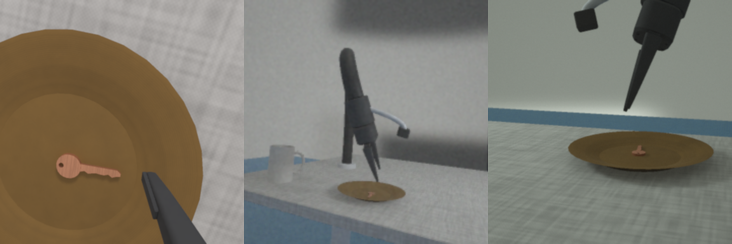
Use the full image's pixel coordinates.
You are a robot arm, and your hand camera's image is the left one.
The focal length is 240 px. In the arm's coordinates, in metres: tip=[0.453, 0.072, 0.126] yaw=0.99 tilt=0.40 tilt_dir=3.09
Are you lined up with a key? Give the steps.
Key: at (77, 166)
Going straight down, the gripper lands at: (88, 143)
Error right in the picture ~ -0.009 m
Error up in the picture ~ -0.018 m
Picture right, in the arm's axes = (cos(yaw), sin(yaw)) = (cos(0.99), sin(0.99)) = (0.549, 0.836)
Picture up, in the arm's axes = (-sin(yaw), cos(yaw)) = (-0.836, 0.549)
Move = error right * picture right + error up * picture up = -0.009 * (0.549, 0.836) + (-0.018) * (-0.836, 0.549) = (0.010, -0.017) m
Goal = tip + move = (0.453, 0.072) + (0.010, -0.017) = (0.463, 0.055) m
Length of the move = sqrt(0.010**2 + (-0.017)**2) = 0.01972 m
Lined up (within 0.02 m)? 0.01972 < 0.02, so yes
